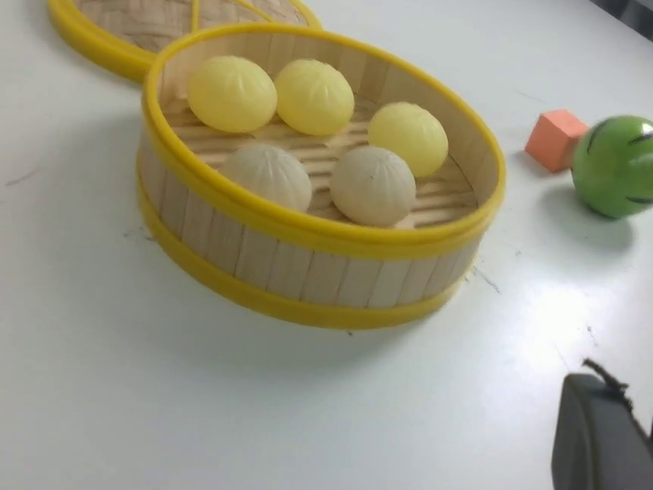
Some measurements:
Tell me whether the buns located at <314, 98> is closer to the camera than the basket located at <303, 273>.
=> No
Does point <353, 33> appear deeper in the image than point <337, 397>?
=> Yes
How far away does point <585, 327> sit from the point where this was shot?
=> 44.3 cm
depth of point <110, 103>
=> 47.6 cm
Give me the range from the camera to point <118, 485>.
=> 28.5 cm
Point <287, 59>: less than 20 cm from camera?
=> No
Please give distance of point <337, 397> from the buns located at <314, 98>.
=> 20.1 cm
